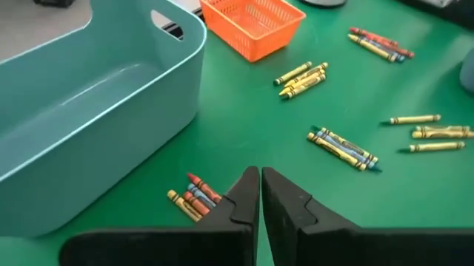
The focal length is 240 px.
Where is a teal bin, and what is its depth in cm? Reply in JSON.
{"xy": [99, 91], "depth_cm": 33.6}
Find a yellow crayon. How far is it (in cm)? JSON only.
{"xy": [185, 206], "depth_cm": 25.5}
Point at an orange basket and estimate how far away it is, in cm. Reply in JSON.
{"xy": [255, 24], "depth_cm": 44.5}
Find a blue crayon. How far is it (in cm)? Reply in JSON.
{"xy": [195, 191], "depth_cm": 26.5}
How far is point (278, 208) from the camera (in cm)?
7.6
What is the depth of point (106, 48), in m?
0.33
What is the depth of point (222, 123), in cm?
32.4
